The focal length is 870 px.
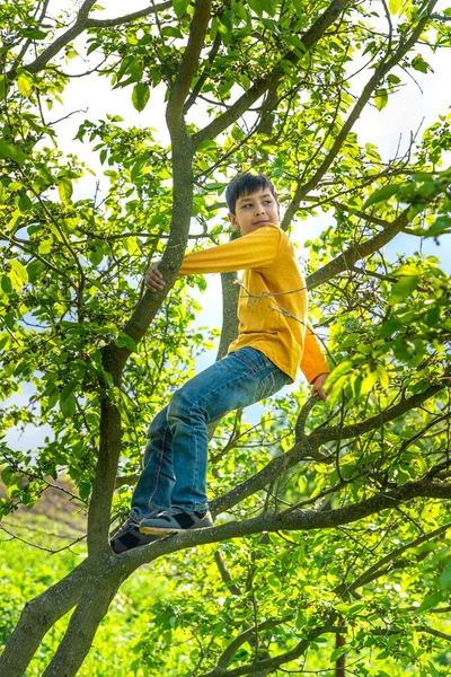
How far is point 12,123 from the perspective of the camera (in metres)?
3.43

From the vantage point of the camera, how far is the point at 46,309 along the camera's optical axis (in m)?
3.47

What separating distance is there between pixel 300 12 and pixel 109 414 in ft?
5.47

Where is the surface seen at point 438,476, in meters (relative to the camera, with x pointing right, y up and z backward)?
(0.80, -0.52, -3.24)

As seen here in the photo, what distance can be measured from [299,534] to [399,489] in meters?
2.09

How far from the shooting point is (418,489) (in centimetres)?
279

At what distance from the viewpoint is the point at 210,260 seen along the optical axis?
3.33 metres

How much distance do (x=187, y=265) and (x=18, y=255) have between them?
0.89 metres

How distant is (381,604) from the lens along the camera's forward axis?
4.07 m

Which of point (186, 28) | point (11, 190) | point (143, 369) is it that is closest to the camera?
point (11, 190)

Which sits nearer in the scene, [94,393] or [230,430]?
[94,393]

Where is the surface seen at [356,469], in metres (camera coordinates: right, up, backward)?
(0.51, -0.51, -3.37)

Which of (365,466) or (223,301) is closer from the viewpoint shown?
(365,466)

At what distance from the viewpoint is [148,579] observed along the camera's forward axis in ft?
50.8

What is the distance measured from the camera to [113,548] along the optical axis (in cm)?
346

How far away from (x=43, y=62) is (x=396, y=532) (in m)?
3.78

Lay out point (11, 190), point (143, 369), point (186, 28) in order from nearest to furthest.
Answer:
1. point (11, 190)
2. point (186, 28)
3. point (143, 369)

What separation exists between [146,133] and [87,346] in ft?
4.75

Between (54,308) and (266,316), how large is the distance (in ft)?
4.29

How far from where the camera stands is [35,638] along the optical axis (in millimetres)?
3861

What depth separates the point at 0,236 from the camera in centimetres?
336

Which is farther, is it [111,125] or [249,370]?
[111,125]

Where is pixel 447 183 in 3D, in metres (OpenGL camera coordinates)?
(0.45, 0.31, -1.75)
